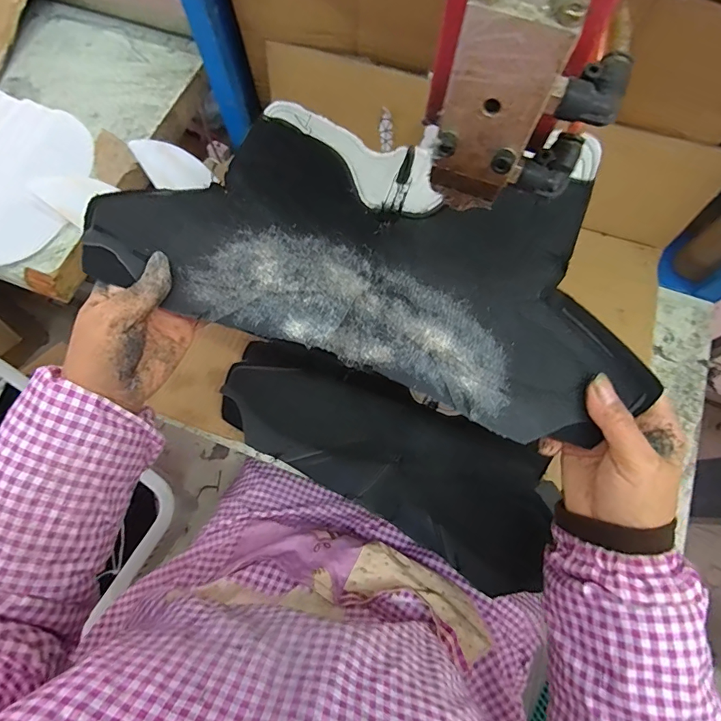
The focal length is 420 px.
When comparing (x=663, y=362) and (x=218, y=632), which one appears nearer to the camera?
(x=218, y=632)

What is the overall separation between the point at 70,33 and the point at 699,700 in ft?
3.131

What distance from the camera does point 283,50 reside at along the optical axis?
493 millimetres

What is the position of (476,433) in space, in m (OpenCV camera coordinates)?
(0.116, 0.073, 0.424)

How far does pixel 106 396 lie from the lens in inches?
11.79

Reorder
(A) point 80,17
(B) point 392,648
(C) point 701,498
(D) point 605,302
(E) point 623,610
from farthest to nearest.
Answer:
(C) point 701,498 > (A) point 80,17 > (D) point 605,302 > (B) point 392,648 > (E) point 623,610

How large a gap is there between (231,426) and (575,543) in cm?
34.5

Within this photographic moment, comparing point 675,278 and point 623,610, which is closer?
point 623,610

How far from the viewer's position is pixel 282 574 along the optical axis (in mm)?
428

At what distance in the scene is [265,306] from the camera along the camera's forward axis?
11.44 inches

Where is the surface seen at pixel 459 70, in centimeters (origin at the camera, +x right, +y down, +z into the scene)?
(3.3, -9.8, 14.3)

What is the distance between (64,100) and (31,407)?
1.624 ft

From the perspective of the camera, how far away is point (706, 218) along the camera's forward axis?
1.684ft

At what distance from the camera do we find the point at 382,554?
0.453 m

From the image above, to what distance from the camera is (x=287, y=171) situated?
32.6 centimetres

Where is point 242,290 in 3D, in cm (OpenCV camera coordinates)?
(-8.1, -4.8, 29.2)

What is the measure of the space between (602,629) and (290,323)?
28.3 centimetres

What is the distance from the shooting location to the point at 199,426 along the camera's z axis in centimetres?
47.3

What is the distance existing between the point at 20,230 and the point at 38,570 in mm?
404

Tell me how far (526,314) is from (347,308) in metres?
0.123

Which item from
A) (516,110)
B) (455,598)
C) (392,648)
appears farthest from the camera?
(455,598)

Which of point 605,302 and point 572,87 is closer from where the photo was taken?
point 572,87

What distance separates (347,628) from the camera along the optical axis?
30.3cm
